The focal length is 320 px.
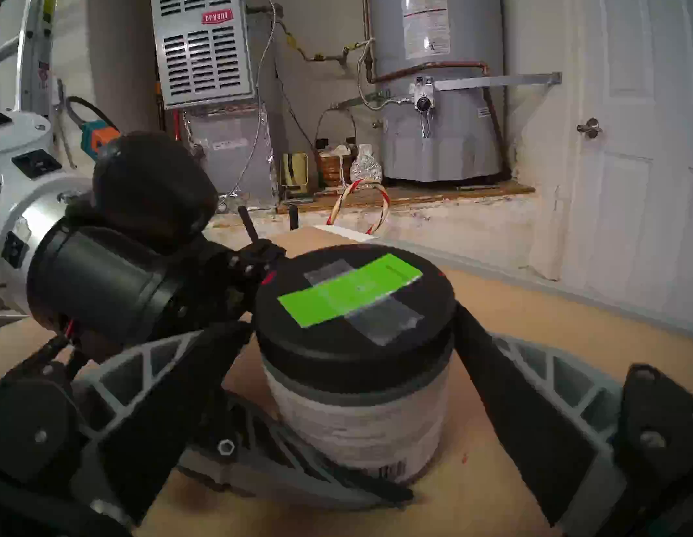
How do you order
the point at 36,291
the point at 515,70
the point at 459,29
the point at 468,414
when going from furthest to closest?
1. the point at 515,70
2. the point at 459,29
3. the point at 468,414
4. the point at 36,291

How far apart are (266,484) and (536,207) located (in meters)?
1.539

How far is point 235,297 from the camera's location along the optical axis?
14.9cm

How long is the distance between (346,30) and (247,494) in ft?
6.554

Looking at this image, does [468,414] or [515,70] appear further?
[515,70]

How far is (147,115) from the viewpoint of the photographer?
1329mm

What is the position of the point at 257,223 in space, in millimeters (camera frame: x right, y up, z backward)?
(-354, 176, -1237)

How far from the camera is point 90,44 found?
0.933 m

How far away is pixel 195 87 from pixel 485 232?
1.303 metres

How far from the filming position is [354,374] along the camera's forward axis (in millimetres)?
87

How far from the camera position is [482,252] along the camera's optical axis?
1372mm

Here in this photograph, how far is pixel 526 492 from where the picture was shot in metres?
0.115

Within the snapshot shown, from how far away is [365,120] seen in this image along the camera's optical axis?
157.4 cm

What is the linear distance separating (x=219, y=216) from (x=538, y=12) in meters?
1.586

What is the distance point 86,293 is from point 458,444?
0.164 meters

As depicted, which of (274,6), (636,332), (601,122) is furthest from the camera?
(274,6)

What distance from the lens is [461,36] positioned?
113.7 cm

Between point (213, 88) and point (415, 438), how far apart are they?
129.9 cm

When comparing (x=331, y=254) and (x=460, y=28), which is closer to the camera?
(x=331, y=254)

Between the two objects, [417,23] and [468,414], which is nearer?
[468,414]

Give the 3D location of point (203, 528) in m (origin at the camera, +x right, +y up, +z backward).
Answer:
(-0.056, -0.104, -0.110)

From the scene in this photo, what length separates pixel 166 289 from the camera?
0.104 metres

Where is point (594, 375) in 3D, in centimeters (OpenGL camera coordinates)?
(5.7, -2.6, -6.6)
